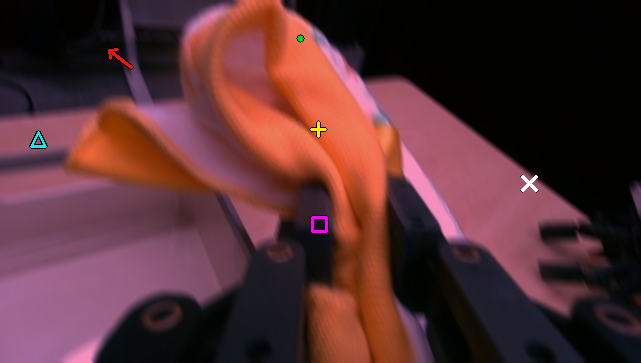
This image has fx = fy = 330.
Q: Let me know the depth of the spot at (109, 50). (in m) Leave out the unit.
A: 1.643
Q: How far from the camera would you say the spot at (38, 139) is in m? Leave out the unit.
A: 0.339
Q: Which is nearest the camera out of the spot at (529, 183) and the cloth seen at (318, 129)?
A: cloth seen at (318, 129)
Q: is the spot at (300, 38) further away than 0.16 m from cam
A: No
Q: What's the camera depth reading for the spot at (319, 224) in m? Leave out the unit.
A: 0.080
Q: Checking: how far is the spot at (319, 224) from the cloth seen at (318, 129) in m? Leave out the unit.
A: 0.031
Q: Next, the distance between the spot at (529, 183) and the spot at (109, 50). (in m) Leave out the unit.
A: 1.913
